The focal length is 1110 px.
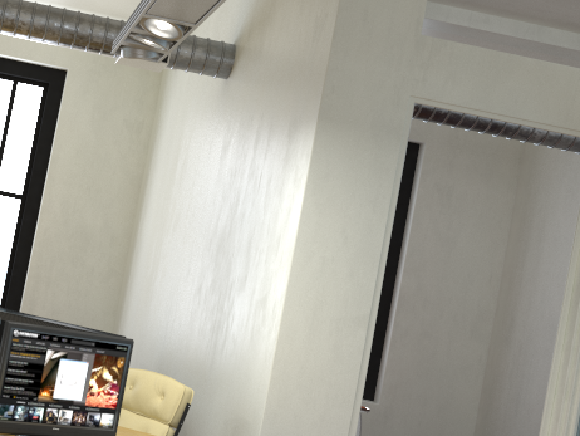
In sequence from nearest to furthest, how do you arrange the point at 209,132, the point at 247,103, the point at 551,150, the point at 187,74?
the point at 247,103, the point at 209,132, the point at 187,74, the point at 551,150

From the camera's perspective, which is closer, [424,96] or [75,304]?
[424,96]

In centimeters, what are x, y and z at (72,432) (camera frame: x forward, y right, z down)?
(520, -101, 102)

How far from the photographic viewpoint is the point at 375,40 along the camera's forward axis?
718 centimetres

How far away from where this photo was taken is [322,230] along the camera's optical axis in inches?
277

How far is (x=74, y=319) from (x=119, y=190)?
1.68 m

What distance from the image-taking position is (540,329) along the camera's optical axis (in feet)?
45.3

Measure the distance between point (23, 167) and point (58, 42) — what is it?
12.0 m

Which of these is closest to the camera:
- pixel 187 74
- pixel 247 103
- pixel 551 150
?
pixel 247 103

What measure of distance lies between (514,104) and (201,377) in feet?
9.99

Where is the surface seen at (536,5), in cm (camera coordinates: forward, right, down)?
(988, 198, -176)

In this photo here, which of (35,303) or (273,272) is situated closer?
(273,272)

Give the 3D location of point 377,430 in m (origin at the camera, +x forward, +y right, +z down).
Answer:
(14.45, 1.03, 2.62)

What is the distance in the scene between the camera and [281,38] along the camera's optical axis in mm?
8327

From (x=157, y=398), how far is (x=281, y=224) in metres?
1.38

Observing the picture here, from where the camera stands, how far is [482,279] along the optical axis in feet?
48.8

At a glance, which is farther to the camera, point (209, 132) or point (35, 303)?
point (35, 303)

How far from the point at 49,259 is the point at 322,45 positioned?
6.98 meters

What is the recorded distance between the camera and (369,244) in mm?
7131

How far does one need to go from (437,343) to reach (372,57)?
26.4ft

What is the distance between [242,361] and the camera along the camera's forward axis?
7.59 meters

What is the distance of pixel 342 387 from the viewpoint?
23.2 ft

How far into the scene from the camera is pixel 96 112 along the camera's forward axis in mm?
13549
